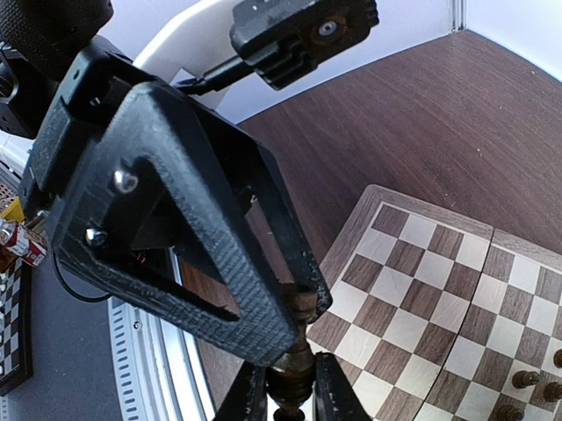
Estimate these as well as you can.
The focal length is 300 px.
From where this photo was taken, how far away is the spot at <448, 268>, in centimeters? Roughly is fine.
24
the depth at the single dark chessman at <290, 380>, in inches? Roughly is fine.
3
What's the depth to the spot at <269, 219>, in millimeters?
120
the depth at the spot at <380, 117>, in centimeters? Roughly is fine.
41
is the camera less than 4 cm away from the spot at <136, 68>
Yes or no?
no
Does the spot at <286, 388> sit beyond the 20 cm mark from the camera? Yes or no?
no
